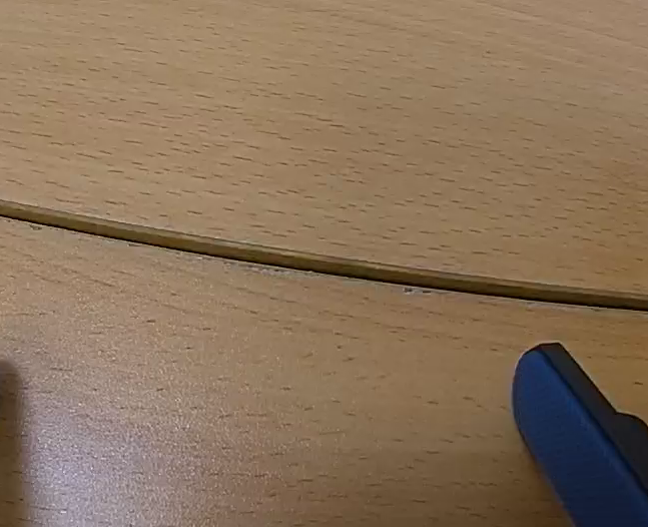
Which of the two, pixel <609, 135> or pixel <76, 410>, is further from the camera? Answer: My answer is pixel <609, 135>.
does pixel <439, 146> sit further than 31 centimetres away from the lens Answer: No.
Pixel <349, 76>: more than 30 centimetres from the lens or not? Answer: No.
What depth does the camera see pixel <213, 468> at? Answer: Roughly 10.6 centimetres from the viewpoint.
How far is pixel <532, 526> from where the picture was taken? Answer: It's roughly 10.5 centimetres from the lens.
What's the range from the camera to pixel <105, 143>? Answer: Around 13.4 centimetres.
